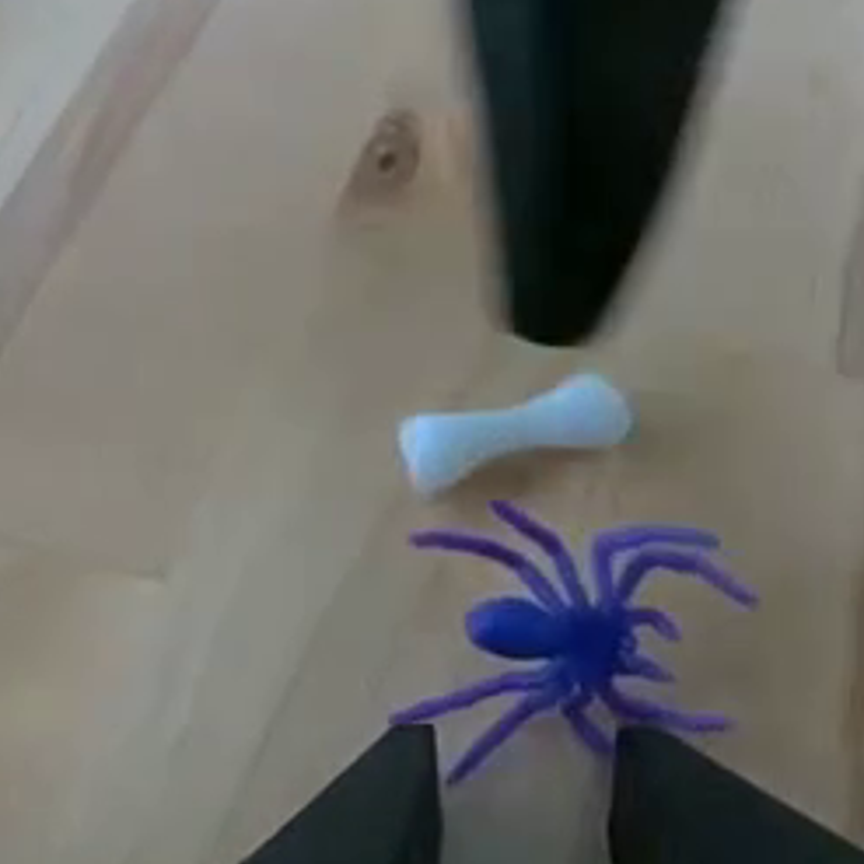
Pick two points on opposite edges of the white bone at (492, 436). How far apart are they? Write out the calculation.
Actual size ≈ 2.6 cm
Edge pixels: (404, 459), (628, 401)
Apparent size = √((628 − 404)² + (459 − 401)²) = 231 px
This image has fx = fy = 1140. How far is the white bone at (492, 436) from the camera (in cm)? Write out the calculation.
Depth = focal length × actual size ÷ apparent size = 1140 × 2.6 ÷ 231 = 12.8 cm
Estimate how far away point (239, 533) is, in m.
0.12
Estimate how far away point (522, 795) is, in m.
0.11
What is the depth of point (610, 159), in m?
0.09
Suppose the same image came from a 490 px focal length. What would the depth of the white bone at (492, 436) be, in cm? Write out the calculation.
Depth = focal length × actual size ÷ apparent size = 490 × 2.6 ÷ 231 = 5.5 cm
